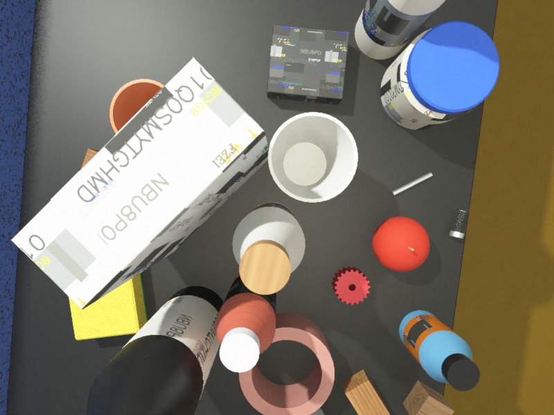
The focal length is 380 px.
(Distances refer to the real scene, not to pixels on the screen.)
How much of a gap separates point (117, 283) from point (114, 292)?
0.555ft

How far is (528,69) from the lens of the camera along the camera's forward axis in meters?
1.252

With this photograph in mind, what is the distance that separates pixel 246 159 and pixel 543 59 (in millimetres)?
1390

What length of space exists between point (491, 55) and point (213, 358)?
377 millimetres

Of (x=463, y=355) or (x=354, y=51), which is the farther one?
(x=354, y=51)

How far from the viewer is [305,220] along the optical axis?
1.487ft

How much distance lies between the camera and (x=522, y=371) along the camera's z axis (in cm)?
131.0

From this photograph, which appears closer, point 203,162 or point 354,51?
point 203,162

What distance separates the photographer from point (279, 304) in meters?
0.459

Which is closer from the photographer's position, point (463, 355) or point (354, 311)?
point (463, 355)

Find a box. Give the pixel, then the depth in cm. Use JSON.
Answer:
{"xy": [146, 188], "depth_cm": 23.8}

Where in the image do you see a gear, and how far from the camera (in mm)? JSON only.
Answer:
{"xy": [354, 289], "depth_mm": 439}

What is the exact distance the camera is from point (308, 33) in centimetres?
41.2

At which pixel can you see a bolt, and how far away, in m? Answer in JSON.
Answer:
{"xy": [458, 226], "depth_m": 0.443}

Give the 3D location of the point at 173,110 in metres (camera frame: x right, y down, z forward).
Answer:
(-0.063, -0.059, 0.235)

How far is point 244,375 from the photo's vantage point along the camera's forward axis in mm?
415

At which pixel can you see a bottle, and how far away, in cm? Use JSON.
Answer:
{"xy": [439, 350], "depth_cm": 37.4}

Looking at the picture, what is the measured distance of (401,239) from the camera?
0.399 metres

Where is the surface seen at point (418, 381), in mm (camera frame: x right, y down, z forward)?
(170, 209, 461)

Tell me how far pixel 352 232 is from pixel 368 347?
0.460 feet

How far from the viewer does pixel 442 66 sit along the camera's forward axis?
0.348 metres
